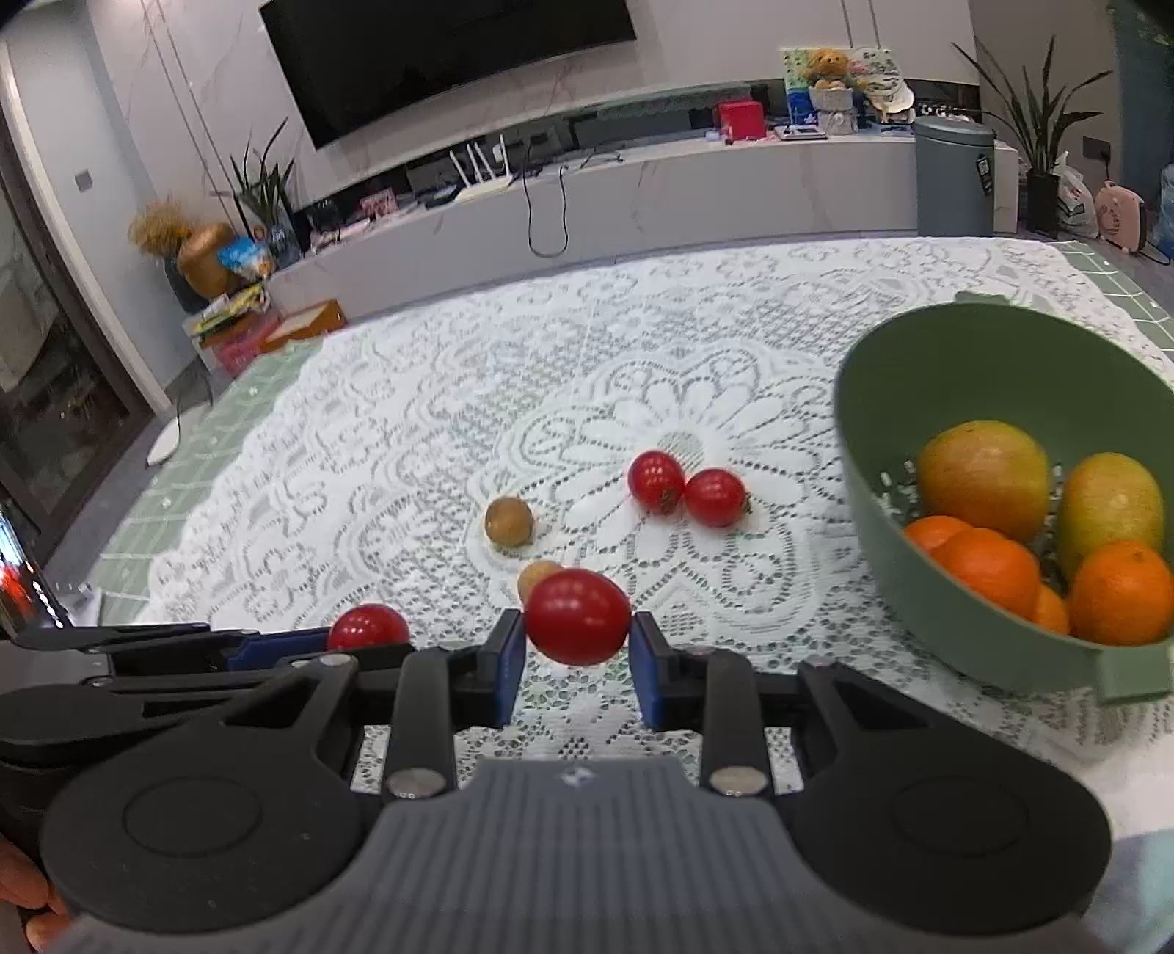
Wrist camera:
**Question:** With the camera as the reference point, is the green container seen at x=935, y=369 farther or closer than the red tomato seen at x=577, y=614?
Options: farther | closer
**Answer:** farther

**Question:** Moving the green container seen at x=935, y=369 horizontally to reach the small red fruit seen at x=654, y=475: right or left?
Options: left | right
**Answer:** left

**Question:** Judging by depth from the camera, is the yellow fruit seen at x=984, y=472 closer or farther than the small red fruit seen at x=654, y=475?
Options: farther | closer
**Answer:** closer

